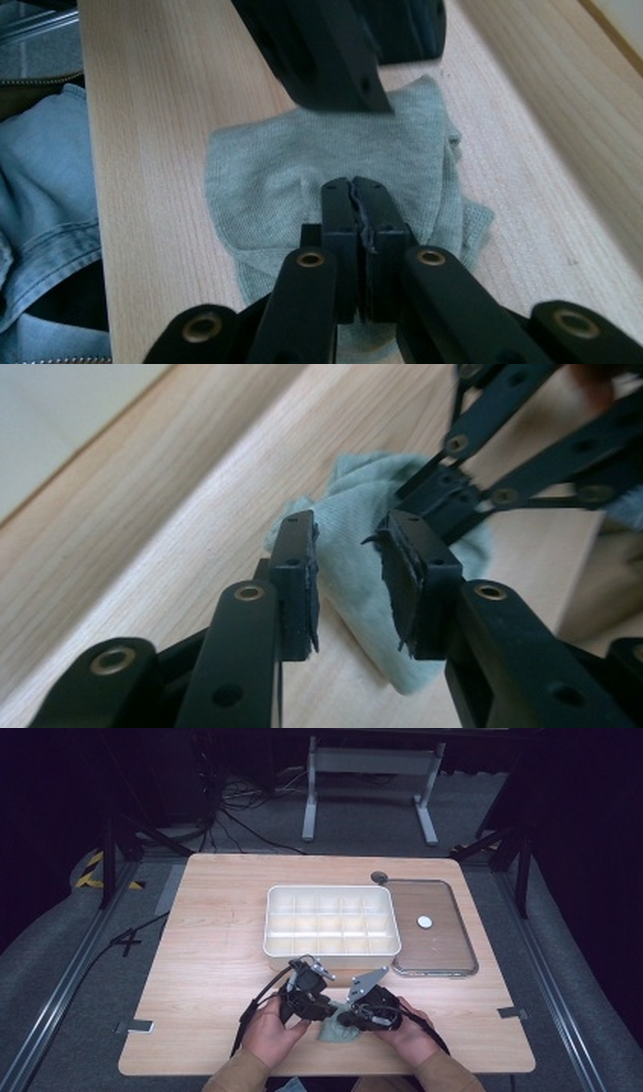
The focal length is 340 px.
In this picture, how far from the camera is the spot at 453,594 in centimetres? Leave out the unit.
Answer: 7.5
The spot at 304,479 and the spot at 623,546: which is further from the camera?
Answer: spot at 623,546
Depth-wise, how much farther is the spot at 597,628 than the cloth located at 347,584 in centimetres? Leave out the unit.
Answer: 10.8
distance from the cloth located at 347,584 to the spot at 54,526 in centimetres? Leave out the unit.
Answer: 11.1
distance from the spot at 150,610 to the spot at 597,628 in centimetres? Leave out the unit.
Answer: 27.0
Where along the depth axis is the spot at 54,526, counting from the camera in centimetres? Leave out the unit.
Answer: 12.8
